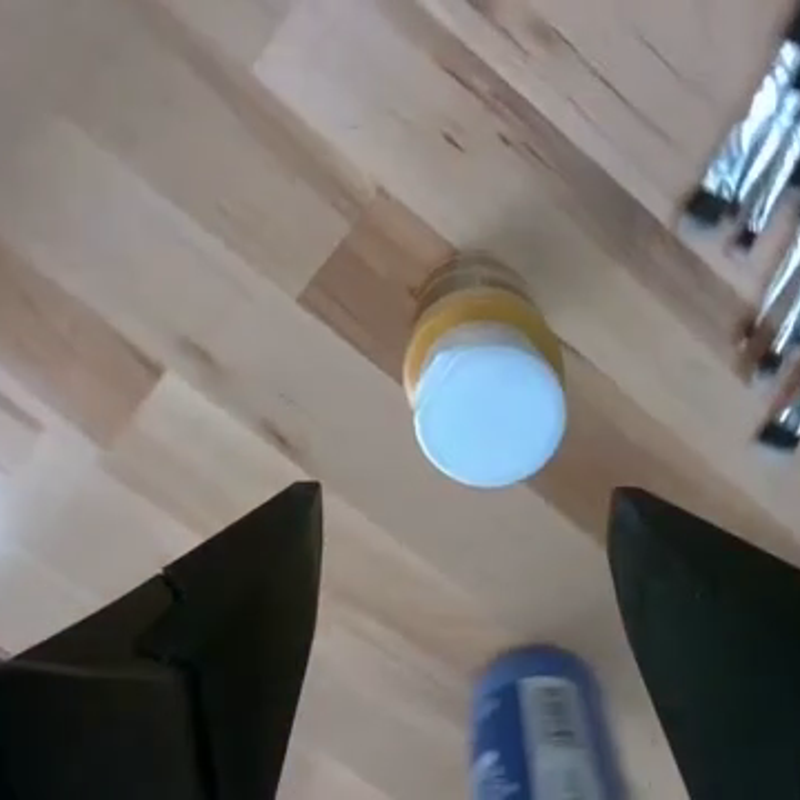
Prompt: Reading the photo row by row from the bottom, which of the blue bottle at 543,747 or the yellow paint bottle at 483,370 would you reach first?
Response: the blue bottle

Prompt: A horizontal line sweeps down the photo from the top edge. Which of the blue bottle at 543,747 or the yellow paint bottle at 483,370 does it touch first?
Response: the yellow paint bottle

